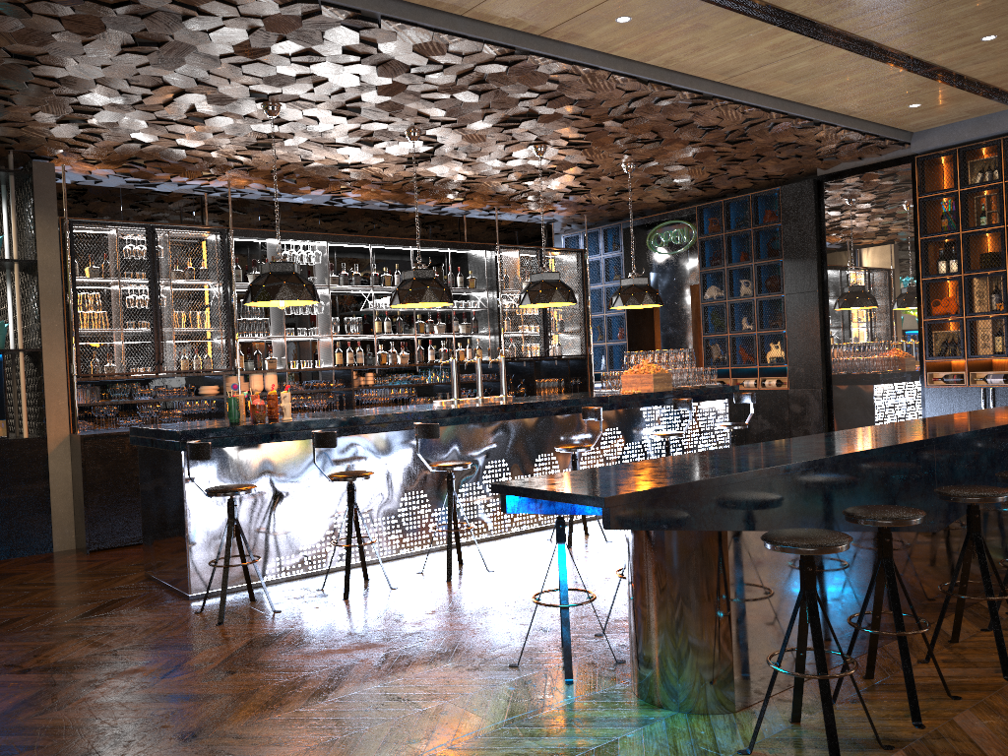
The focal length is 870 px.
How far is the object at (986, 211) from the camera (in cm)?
890.2
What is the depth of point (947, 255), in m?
9.341
